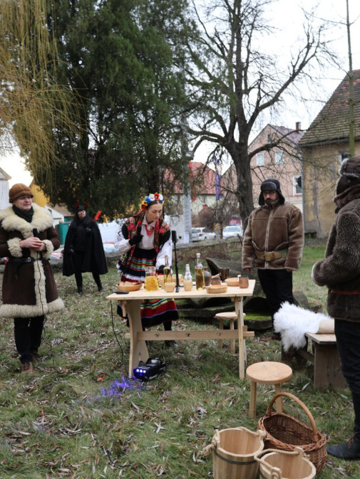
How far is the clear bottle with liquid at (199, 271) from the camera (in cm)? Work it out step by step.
Endpoints: (197, 252), (201, 289)
Physical size ≈ 35.0 cm
Apparent size = √((201 − 197)² + (289 − 252)²) = 37 px
Focal length ≈ 460 px
Distance = focal length × physical size ÷ apparent size = 460 × 35.0 ÷ 37 = 435.1 cm
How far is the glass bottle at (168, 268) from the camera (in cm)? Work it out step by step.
Endpoints: (166, 255), (167, 282)
Physical size ≈ 25.7 cm
Apparent size = √((167 − 166)² + (282 − 255)²) = 27 px
Distance = focal length × physical size ÷ apparent size = 460 × 25.7 ÷ 27 = 437.9 cm
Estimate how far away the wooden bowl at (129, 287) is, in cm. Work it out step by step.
Endpoints: (116, 284), (142, 287)
Physical size ≈ 24.4 cm
Apparent size = √((142 − 116)² + (287 − 284)²) = 26 px
Distance = focal length × physical size ÷ apparent size = 460 × 24.4 ÷ 26 = 431.7 cm
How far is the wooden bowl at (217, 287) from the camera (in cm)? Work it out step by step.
Endpoints: (205, 290), (227, 286)
Physical size ≈ 20.1 cm
Apparent size = √((227 − 205)² + (290 − 286)²) = 22 px
Distance = focal length × physical size ÷ apparent size = 460 × 20.1 ÷ 22 = 420.3 cm
